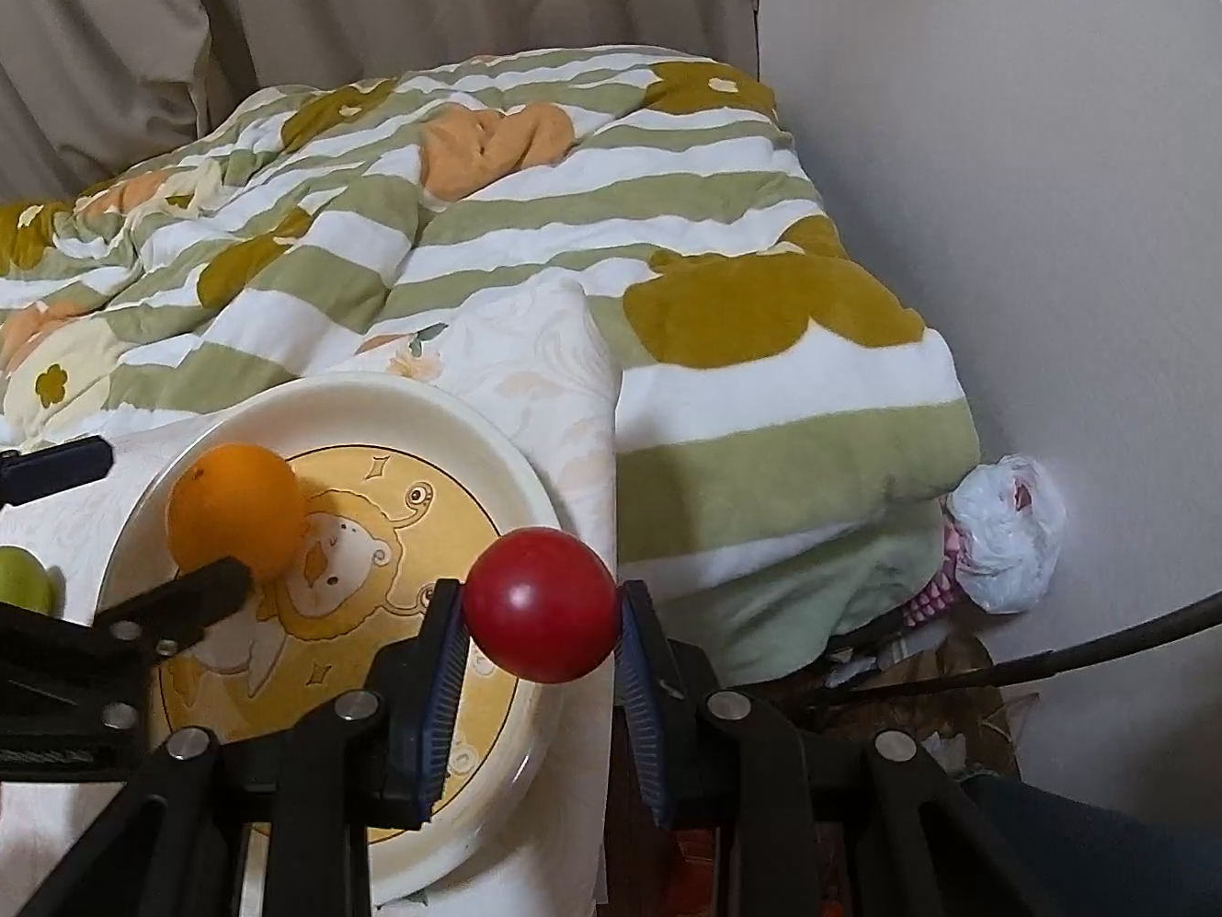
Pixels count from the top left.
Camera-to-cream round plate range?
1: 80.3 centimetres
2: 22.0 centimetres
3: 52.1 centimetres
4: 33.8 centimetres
2

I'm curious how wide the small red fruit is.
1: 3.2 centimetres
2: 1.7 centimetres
1

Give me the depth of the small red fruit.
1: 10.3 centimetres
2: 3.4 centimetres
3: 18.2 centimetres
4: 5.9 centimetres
1

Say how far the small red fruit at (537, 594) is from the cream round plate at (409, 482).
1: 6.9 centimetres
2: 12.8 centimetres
2

